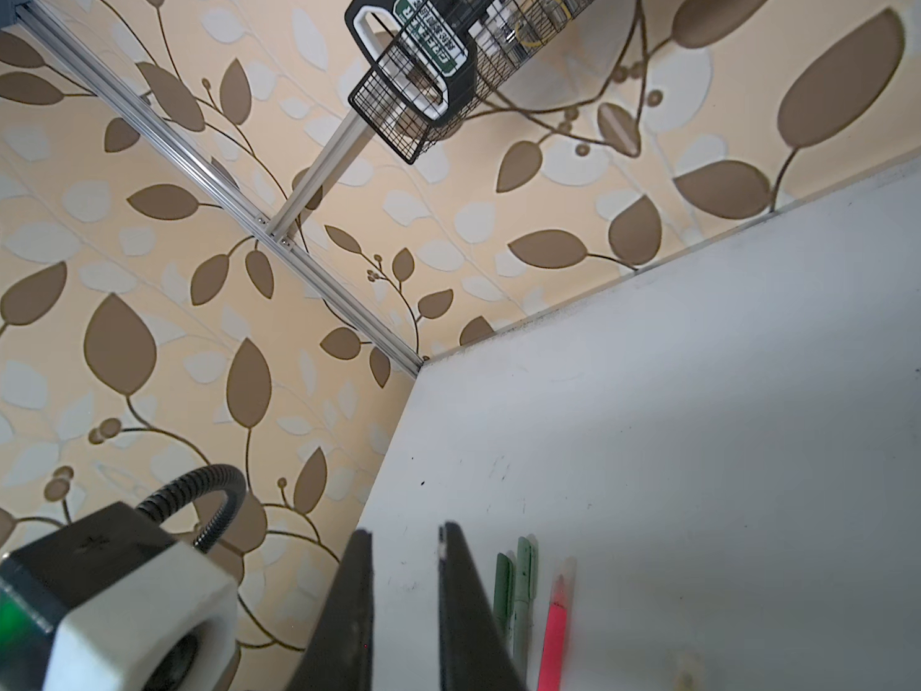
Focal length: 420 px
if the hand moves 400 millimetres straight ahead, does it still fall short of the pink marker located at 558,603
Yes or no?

no

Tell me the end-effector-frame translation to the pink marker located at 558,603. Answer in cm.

right by 14.1 centimetres, then down by 29.2 centimetres, then forward by 15.9 centimetres

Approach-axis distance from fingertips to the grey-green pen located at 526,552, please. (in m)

approx. 0.217 metres

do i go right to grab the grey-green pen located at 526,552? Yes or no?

yes

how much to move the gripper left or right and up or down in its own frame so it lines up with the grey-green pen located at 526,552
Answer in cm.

right by 13.0 centimetres, then down by 30.9 centimetres

